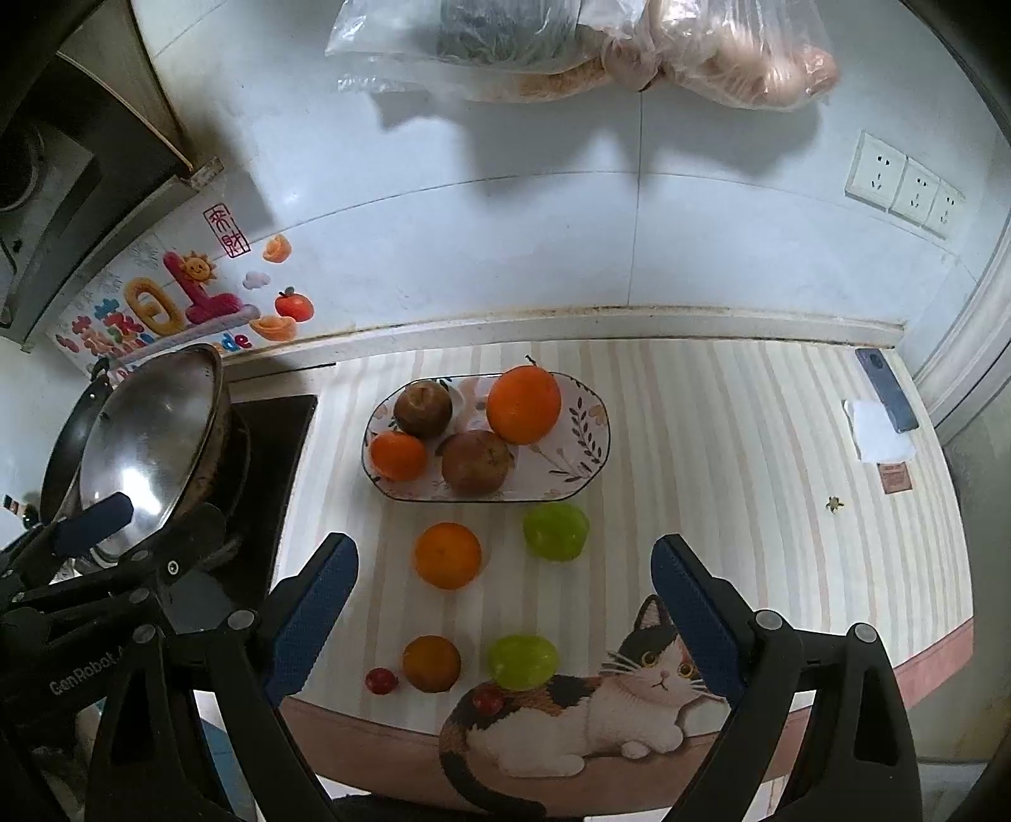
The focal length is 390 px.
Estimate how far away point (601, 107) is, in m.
0.25
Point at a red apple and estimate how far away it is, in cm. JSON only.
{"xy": [289, 303], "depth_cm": 46.8}
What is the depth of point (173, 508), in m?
0.28
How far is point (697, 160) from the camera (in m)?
0.28
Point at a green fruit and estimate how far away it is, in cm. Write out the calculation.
Position in the image: (556, 529)
Endpoints: (523, 531), (588, 531)
Span in the image = 588 - 523 = 65 px
True span ≈ 6.0 cm
Distance = focal length × true span / span in the image = 390 × 6.0 / 65 = 36.0 cm
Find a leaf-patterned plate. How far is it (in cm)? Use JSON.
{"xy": [556, 466], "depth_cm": 41.4}
